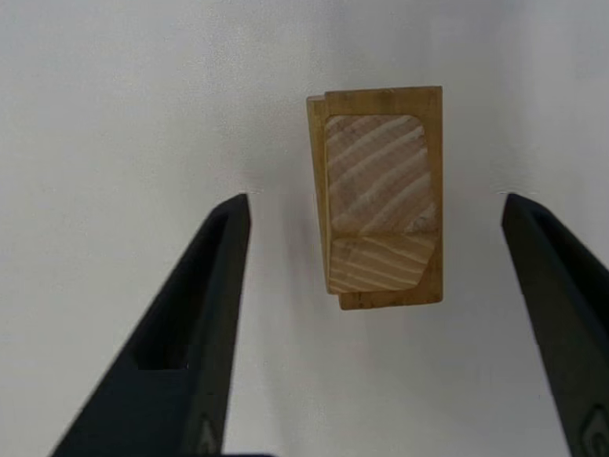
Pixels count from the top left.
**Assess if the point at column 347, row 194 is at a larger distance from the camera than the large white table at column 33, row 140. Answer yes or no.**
no

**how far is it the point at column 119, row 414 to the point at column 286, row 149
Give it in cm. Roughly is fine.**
Just about 11 centimetres.

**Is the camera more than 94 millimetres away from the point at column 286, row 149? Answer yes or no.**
yes

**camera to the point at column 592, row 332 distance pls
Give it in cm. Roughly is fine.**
The camera is 8 centimetres from the point at column 592, row 332.

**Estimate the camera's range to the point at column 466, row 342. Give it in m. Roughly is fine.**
I'd estimate 0.19 metres.

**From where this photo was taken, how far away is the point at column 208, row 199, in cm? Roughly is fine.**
Its depth is about 18 centimetres.

